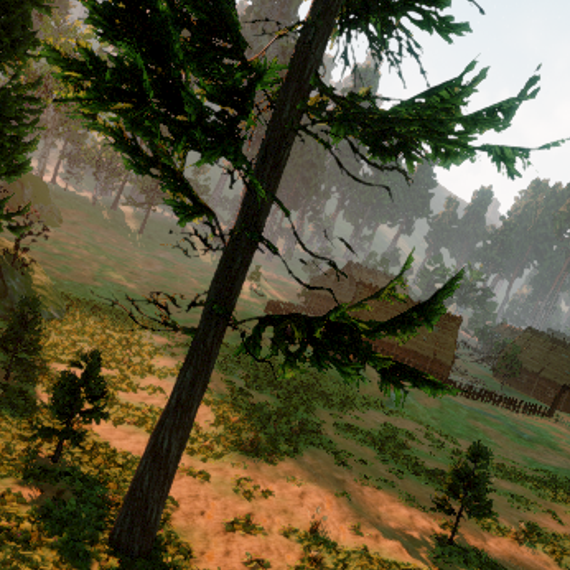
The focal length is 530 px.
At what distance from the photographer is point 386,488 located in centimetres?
2207

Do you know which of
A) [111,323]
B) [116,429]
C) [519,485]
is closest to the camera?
[116,429]

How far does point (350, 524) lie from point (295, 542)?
2697mm

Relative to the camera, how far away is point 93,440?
1802 cm

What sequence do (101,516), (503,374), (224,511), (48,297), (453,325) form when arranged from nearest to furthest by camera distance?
(101,516)
(224,511)
(48,297)
(453,325)
(503,374)

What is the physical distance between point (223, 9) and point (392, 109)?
3855mm

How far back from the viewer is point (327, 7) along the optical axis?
435 inches

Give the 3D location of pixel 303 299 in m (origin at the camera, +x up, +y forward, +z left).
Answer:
(-2.06, 79.11, -2.87)

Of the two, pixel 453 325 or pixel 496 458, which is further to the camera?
pixel 453 325

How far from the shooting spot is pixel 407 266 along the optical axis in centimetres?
1067

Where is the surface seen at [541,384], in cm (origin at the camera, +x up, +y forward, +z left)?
(-1260, 6696, -3249)

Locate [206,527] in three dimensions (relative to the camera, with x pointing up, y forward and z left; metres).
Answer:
(-6.85, 15.02, 2.20)

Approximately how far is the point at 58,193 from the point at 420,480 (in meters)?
64.5

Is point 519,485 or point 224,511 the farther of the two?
point 519,485

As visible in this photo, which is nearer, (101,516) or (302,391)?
(101,516)

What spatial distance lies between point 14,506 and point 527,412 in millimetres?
51962

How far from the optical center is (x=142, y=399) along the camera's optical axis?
23.9 m

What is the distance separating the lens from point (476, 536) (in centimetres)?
1986

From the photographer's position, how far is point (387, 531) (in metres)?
17.9

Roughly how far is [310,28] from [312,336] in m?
6.49

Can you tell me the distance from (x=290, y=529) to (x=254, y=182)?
40.2 feet

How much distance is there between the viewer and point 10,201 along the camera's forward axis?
61.0 metres

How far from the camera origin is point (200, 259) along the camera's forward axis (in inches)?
3139
